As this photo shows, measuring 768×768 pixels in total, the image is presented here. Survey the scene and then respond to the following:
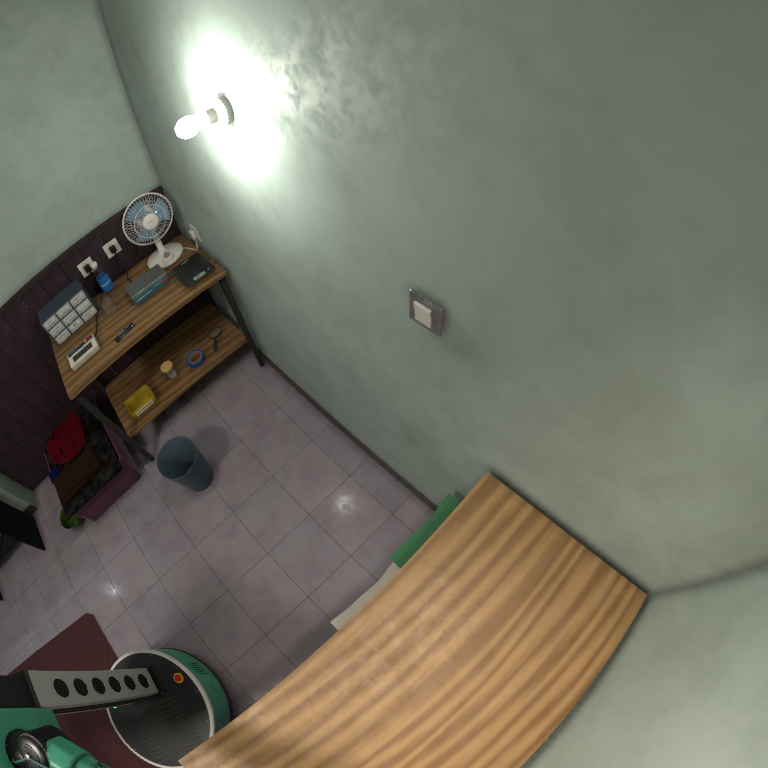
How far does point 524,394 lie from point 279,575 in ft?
4.805

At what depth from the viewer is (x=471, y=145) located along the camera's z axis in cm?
46.2

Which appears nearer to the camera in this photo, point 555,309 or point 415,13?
point 415,13

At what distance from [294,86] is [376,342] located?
686 millimetres

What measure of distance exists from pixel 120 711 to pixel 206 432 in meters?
1.569

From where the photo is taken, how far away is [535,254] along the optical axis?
51.7 cm

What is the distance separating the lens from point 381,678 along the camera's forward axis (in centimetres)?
78.0

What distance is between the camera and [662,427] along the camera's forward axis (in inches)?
20.59

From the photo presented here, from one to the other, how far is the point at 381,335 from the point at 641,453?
689mm

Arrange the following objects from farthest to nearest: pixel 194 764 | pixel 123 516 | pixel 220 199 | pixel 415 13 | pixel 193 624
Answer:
1. pixel 123 516
2. pixel 193 624
3. pixel 220 199
4. pixel 194 764
5. pixel 415 13

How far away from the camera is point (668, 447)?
0.534m

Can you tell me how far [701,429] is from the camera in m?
0.460

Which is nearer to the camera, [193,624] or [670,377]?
[670,377]

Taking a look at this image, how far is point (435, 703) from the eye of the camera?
2.416 feet

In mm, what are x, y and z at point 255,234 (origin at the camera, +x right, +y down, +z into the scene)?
(-423, -492, 1189)

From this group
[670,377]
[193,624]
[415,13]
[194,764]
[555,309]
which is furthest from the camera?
[193,624]

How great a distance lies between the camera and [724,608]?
0.491 meters

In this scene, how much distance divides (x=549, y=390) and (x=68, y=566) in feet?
8.392

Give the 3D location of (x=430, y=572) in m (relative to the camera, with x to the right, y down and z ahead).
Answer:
(0.119, 0.483, 0.928)

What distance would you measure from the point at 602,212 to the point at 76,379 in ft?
6.238

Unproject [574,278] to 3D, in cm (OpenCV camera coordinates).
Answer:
(26.6, -14.7, 49.3)

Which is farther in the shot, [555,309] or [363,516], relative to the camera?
[363,516]

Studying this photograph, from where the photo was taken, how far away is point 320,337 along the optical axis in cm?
137.7
